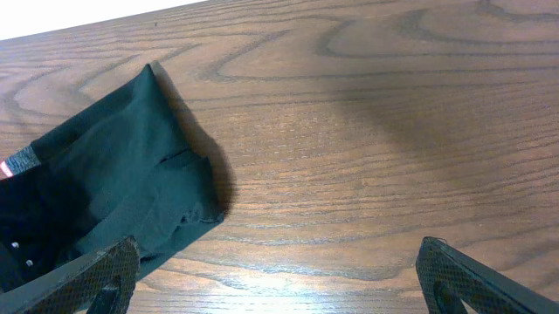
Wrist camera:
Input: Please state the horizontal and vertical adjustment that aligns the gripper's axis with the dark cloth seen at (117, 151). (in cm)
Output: Move the gripper 18.9 cm to the left and 6.1 cm down.
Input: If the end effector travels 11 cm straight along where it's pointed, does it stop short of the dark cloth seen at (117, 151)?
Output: Yes
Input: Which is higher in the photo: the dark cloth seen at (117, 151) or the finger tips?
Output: In the photo, the dark cloth seen at (117, 151) appears higher than the finger tips.
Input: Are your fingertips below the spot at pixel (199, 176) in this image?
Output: Yes.
